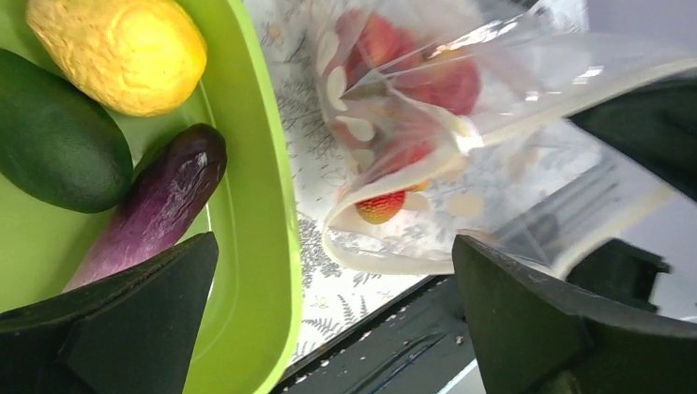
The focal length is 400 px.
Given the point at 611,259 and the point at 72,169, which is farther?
the point at 611,259

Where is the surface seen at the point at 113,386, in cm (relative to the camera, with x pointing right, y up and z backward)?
(-4.9, -4.0, -8.3)

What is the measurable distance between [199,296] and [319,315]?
241 millimetres

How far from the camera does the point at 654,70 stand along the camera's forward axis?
0.174 m

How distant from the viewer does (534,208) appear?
0.554 m

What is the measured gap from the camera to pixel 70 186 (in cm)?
20.4

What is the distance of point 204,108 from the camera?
279mm

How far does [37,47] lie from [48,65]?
0.011m

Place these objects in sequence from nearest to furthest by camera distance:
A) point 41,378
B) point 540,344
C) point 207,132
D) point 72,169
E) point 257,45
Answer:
point 41,378
point 540,344
point 72,169
point 257,45
point 207,132

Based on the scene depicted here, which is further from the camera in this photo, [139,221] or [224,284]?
[224,284]

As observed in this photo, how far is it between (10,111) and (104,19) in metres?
0.063

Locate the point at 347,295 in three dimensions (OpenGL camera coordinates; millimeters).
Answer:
(-1, -92, -378)

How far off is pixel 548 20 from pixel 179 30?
50.9 cm

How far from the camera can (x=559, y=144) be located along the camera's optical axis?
0.581 metres

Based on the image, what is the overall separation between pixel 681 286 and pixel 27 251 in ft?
1.757

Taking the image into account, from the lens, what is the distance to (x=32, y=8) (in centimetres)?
19.1

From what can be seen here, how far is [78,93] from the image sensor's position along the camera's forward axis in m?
0.211

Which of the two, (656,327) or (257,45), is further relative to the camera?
(257,45)

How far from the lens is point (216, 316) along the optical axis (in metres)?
0.295

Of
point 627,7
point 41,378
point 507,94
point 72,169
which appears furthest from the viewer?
point 627,7

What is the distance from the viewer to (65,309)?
7.7 centimetres

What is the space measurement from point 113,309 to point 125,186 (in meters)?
0.166

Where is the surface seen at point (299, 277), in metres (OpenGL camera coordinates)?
(-0.031, -0.050, -0.254)
